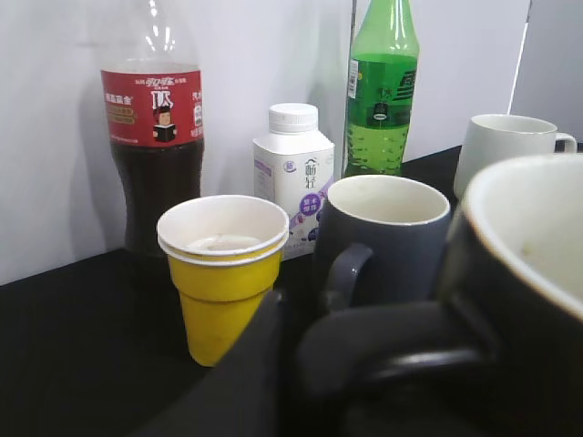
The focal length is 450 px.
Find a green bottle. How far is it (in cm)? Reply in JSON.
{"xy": [385, 47], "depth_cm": 38.8}
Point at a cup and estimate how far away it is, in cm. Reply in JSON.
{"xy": [221, 241], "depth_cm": 28.4}
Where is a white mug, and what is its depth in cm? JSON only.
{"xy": [496, 137], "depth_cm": 44.5}
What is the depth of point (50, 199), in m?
0.338
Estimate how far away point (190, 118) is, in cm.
29.3
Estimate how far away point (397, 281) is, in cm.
26.6
